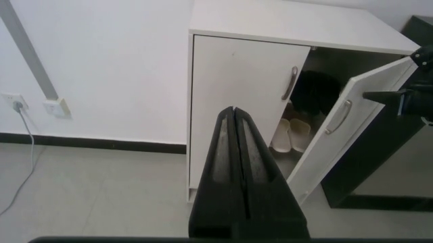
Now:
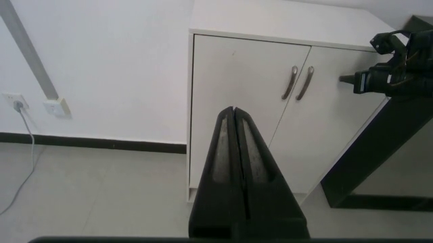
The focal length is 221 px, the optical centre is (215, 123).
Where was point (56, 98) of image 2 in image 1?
[56, 98]
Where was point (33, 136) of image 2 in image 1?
[33, 137]
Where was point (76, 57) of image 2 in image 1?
[75, 57]
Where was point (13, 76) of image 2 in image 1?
[12, 76]
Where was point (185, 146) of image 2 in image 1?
[184, 146]
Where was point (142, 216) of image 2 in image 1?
[142, 216]
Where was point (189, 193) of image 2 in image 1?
[189, 193]
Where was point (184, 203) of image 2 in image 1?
[184, 203]
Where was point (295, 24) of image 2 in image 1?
[295, 24]
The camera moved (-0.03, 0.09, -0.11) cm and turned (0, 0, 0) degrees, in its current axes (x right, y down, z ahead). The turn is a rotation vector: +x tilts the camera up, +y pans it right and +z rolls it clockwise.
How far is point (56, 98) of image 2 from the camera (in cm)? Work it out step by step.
In image 1: (56, 98)
Lens distortion: small
Corrected for the turn = (56, 98) rotated by (0, 0, 0) degrees = (56, 98)
Shift in x = 56 - 56 = 0 px, too small to triangulate
Depth by eye ≈ 94.1 cm
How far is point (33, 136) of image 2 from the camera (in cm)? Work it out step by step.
In image 1: (33, 137)
Lens distortion: small
Corrected for the turn = (33, 137) rotated by (0, 0, 0) degrees = (33, 137)
Shift in y = 137 - 136 = 1 px, too small to triangulate
Depth by eye ≈ 112.0 cm
